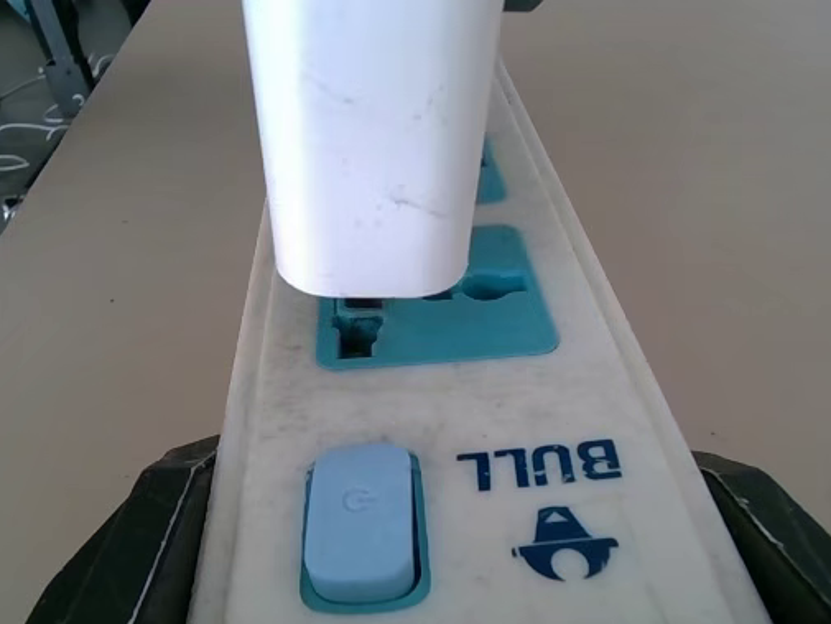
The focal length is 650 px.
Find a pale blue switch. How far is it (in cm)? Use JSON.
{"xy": [357, 519], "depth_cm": 6.8}
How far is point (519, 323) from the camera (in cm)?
9.1
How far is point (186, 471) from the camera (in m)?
0.080
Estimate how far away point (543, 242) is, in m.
0.103
